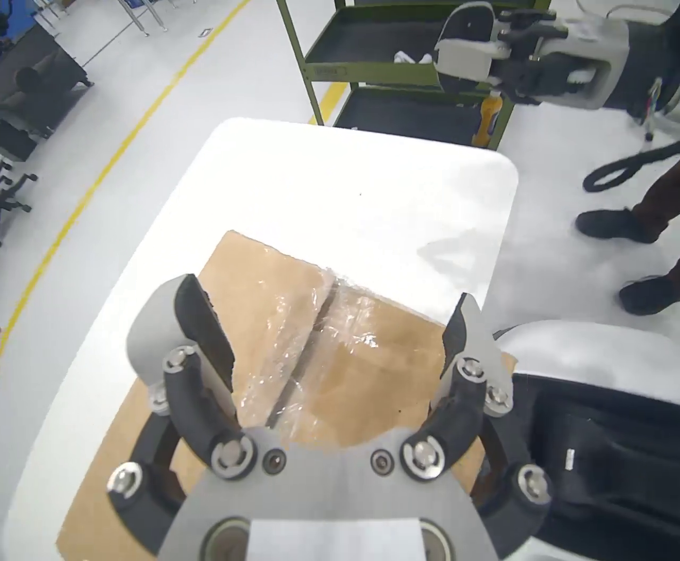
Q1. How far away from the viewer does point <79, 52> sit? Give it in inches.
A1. ~111.3 in

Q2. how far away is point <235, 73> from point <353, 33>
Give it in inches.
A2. ~51.5 in

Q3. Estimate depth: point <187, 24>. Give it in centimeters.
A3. ~226.2 cm

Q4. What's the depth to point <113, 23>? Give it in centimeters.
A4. ~291.2 cm

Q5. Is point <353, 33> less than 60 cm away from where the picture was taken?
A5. no

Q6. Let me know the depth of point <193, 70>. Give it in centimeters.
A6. ~188.2 cm

